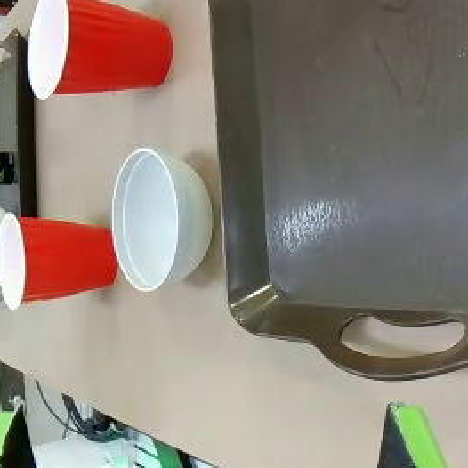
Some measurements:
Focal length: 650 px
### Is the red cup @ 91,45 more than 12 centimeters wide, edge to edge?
No.

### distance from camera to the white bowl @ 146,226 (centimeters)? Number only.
55.9

